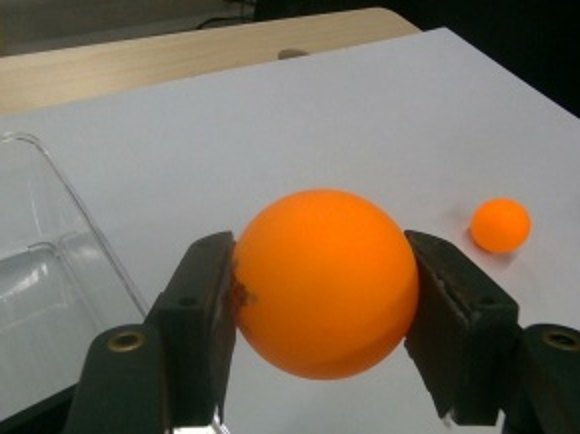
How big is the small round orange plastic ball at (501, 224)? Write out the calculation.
True size ≈ 4.0 cm
Endpoints: (480, 246), (521, 205)
Size in the image = √((521 - 480)² + (246 - 205)²) = 58 px
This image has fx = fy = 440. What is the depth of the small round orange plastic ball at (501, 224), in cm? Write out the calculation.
Distance = focal length × true size / size in the image = 440 × 4.0 / 58 = 30.3 cm
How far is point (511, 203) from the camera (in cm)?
31.0
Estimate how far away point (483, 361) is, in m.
0.07
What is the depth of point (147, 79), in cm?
40.0
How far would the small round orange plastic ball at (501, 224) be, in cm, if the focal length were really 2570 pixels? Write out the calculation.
Distance = focal length × true size / size in the image = 2570 × 4.0 / 58 = 177.2 cm
